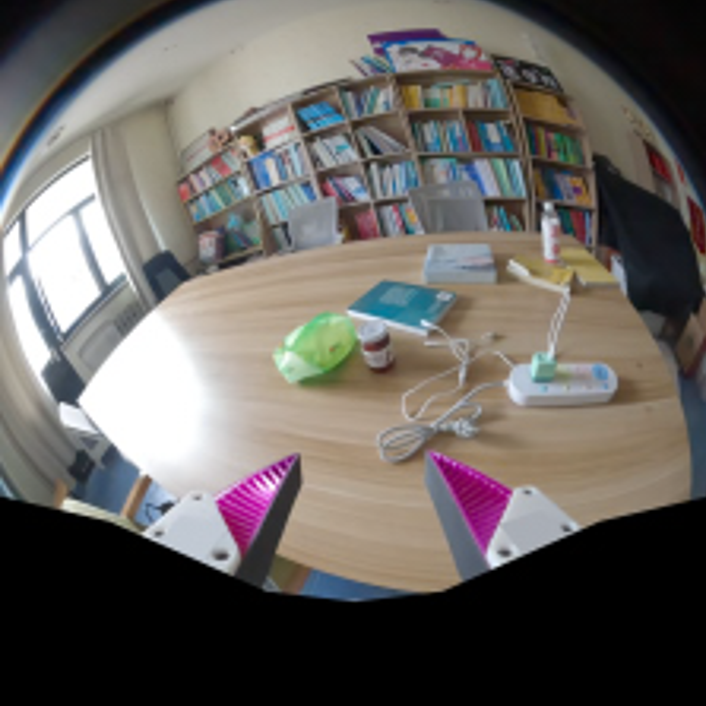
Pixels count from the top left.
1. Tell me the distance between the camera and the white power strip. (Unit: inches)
13.9
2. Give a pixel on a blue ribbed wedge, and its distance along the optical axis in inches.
blue ribbed wedge not visible
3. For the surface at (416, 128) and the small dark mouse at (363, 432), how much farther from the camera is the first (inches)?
small dark mouse not visible
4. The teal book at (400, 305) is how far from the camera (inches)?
26.3
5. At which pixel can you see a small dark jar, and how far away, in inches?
(378, 346), 19.4 inches
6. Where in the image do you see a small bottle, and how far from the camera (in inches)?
(549, 235), 24.0 inches
